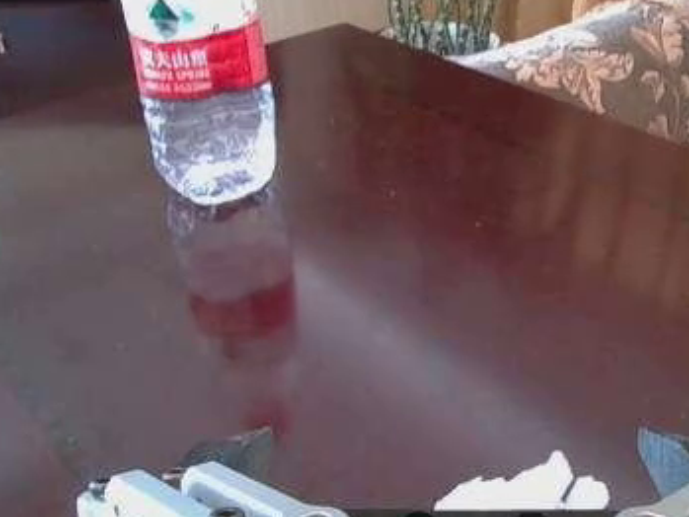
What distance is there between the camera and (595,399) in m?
0.295

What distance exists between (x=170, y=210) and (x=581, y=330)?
23.4 cm

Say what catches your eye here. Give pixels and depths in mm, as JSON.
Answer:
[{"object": "small white crumpled paper scrap", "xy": [520, 486], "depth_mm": 265}]

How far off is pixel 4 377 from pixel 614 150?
35.3 centimetres

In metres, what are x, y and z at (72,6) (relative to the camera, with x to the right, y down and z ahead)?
(-0.749, -0.698, 2.222)

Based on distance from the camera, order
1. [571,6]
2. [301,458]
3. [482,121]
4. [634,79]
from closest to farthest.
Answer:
[301,458] < [482,121] < [634,79] < [571,6]

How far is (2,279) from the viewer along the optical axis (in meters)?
0.396

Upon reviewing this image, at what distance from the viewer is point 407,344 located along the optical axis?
1.088 feet

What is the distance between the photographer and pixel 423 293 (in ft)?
1.182

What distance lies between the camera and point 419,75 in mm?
580

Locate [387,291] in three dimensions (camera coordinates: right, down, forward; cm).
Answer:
(2.1, 1.5, 36.4)

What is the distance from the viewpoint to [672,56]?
1273 mm

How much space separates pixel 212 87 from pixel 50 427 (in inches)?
7.14

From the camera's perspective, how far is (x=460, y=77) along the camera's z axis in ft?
1.876

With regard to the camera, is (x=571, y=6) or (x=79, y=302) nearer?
(x=79, y=302)

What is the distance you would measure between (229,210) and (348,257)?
0.084 metres

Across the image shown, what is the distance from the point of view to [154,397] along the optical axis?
317 millimetres

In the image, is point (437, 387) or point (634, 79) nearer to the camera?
point (437, 387)
